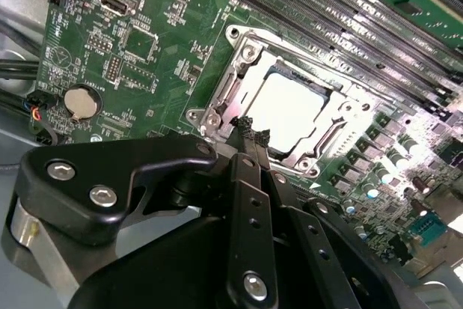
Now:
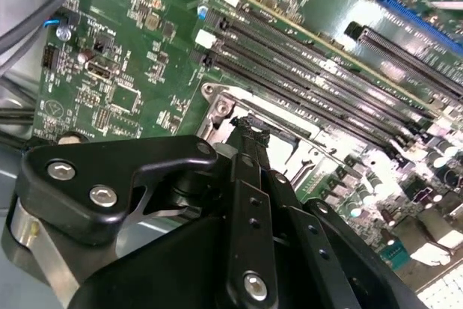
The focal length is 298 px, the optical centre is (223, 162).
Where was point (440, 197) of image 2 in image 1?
out of view
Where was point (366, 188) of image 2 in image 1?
[398, 152]
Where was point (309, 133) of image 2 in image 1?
[340, 86]
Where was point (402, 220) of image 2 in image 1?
[435, 189]
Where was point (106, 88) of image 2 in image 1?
[120, 31]
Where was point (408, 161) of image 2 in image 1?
[450, 115]
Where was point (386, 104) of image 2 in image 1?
[427, 51]
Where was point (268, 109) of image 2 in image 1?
[298, 56]
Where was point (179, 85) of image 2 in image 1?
[202, 28]
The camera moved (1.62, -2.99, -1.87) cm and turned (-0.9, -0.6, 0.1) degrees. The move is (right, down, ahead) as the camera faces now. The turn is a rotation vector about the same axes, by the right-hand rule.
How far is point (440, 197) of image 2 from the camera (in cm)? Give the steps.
Same point in image 1: out of view, so can't triangulate
Estimated depth: about 20.8 cm
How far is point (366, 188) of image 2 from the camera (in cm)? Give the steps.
Same point in image 1: (398, 152)
Lens distortion: small
Without the rotation = (398, 152) rotated by (0.9, 0.6, -0.1) degrees = (402, 147)
Parallax in y = 147 - 188 = -41 px
Pixels from centre = 147 - 162 = -15 px
Depth = (focal length * move down - pixels from centre * move ahead) / parallax = (298 * (-2.99) - (-15) * (-1.87)) / (-41) = (-891.02 - 28.05) / (-41) = -919.07 / (-41) = 22.4 cm
